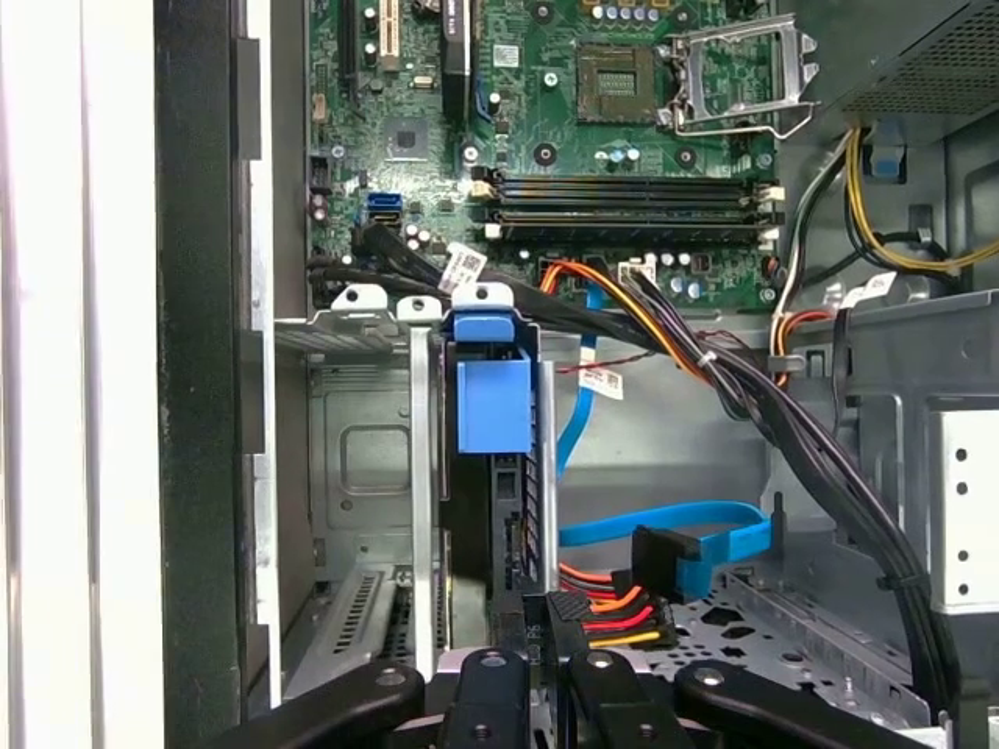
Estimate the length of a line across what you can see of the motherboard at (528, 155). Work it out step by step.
True span ≈ 24.5 cm
Opposite edges: (308, 155), (775, 155)
Apparent span = 775 − 308 = 467 px
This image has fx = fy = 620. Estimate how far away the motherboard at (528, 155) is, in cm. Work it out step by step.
Distance from the camera = focal length × true span / apparent span = 620 × 24.5 / 467 = 32.5 cm
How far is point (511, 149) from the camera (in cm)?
32.0
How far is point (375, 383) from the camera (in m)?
0.326
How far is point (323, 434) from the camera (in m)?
0.324
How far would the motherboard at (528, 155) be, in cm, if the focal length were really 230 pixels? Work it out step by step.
Distance from the camera = focal length × true span / apparent span = 230 × 24.5 / 467 = 12.1 cm
